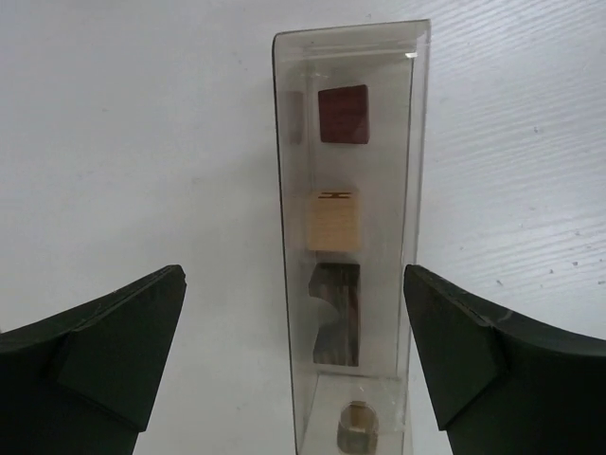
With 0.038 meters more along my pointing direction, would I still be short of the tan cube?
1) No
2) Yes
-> 2
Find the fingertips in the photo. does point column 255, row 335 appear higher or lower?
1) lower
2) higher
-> 1
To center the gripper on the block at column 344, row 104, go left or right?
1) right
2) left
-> 1
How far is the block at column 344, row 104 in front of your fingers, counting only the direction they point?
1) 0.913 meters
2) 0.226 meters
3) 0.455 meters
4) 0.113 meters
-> 4
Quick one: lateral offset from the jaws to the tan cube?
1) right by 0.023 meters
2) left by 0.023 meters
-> 1
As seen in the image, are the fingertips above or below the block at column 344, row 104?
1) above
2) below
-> 2
